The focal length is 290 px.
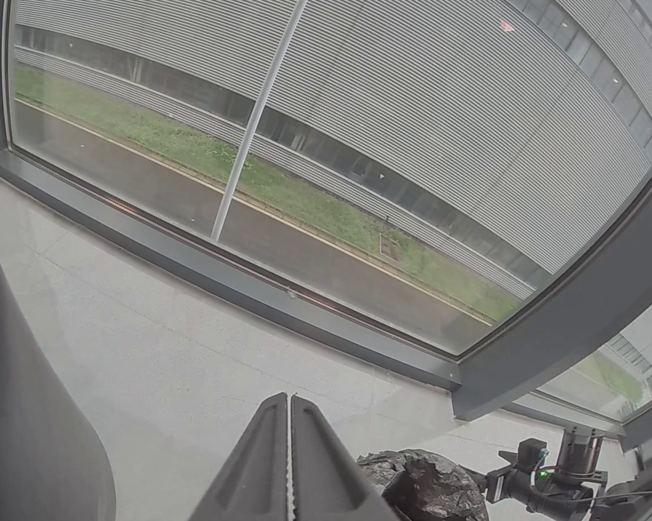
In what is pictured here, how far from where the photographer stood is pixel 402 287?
0.645m

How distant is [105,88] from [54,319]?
1.508 ft

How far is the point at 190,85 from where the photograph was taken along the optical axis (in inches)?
16.45

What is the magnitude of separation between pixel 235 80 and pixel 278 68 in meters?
0.077

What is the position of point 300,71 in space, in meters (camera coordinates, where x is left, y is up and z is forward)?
(0.033, 0.294, 0.401)

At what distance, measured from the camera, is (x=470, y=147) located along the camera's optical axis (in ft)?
1.471

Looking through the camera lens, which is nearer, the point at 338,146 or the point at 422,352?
the point at 338,146

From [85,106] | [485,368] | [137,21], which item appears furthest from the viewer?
[485,368]

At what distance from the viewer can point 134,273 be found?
532 mm

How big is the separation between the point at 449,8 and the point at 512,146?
24.3cm

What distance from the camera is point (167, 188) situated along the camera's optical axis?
0.549 meters

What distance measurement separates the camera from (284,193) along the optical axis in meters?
0.536

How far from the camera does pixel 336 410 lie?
1.833 ft

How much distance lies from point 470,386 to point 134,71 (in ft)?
3.305

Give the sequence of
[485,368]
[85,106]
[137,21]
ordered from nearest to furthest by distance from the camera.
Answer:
[137,21] < [85,106] < [485,368]

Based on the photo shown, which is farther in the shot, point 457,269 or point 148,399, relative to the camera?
point 457,269

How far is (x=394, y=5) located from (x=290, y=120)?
24.2cm

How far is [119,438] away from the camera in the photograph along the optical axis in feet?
1.112

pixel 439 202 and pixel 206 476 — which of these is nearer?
pixel 206 476

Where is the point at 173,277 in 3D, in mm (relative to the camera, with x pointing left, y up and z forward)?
(328, -39, 577)

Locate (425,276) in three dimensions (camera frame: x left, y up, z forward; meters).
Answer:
(-0.216, -0.035, 0.622)

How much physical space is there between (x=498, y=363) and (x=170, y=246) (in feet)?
2.617

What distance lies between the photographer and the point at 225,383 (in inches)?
19.26
